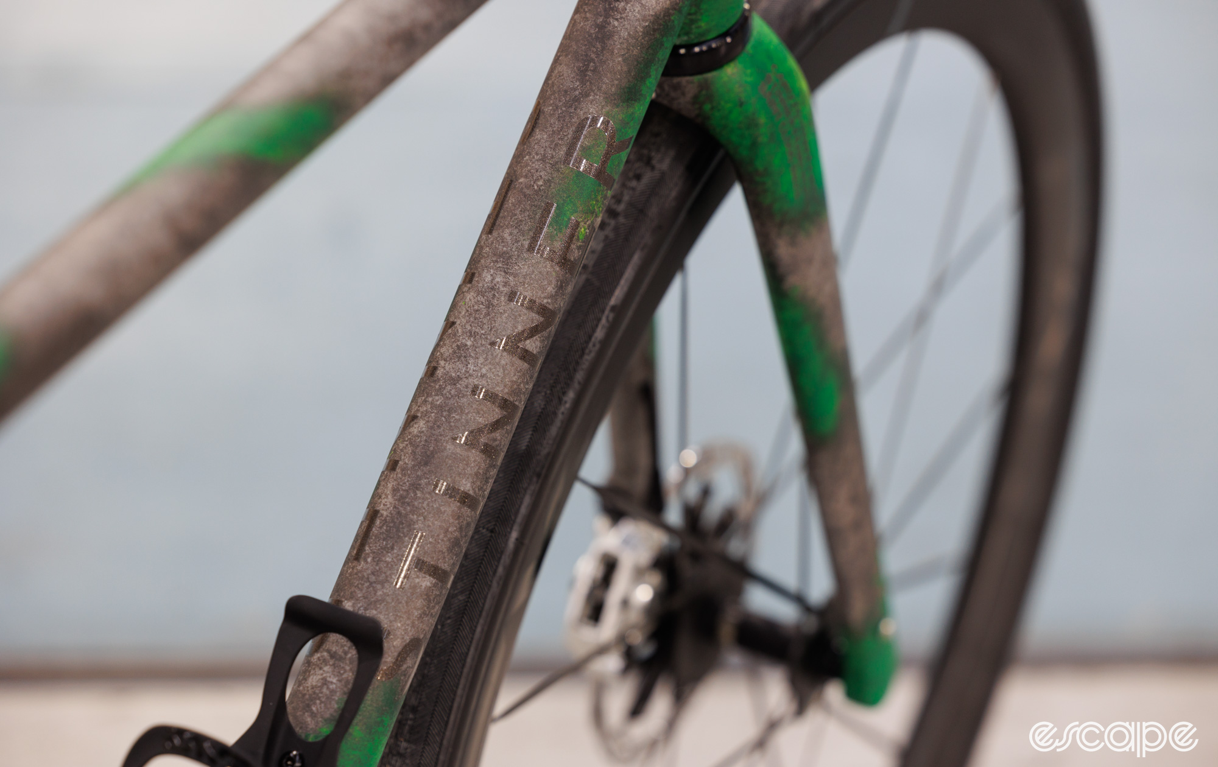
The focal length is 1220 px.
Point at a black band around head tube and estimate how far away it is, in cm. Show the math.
Location: (710, 50)
Edge pixels: (664, 75), (751, 27)
Apparent span = √((751 − 664)² + (75 − 27)²) = 99 px
Physical span ≈ 5.0 cm
Depth = focal length × physical span / apparent span = 1220 × 5.0 / 99 = 61.6 cm
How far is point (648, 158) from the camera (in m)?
0.642
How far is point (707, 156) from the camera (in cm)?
65.9
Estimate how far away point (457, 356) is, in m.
0.532
